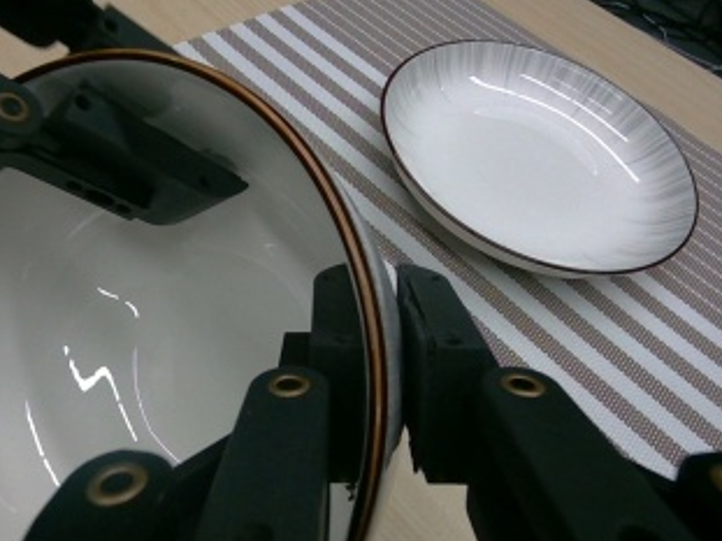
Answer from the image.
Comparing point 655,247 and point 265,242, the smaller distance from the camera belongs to point 265,242.
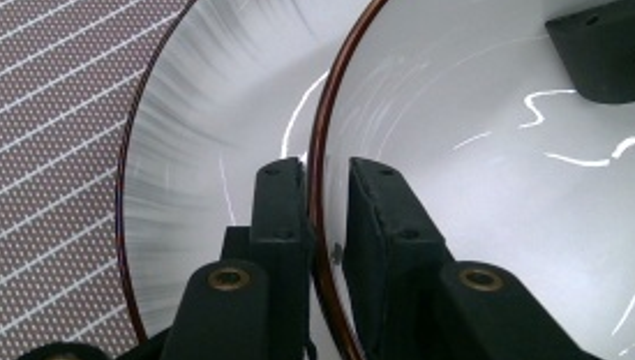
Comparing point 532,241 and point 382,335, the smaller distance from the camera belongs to point 382,335.
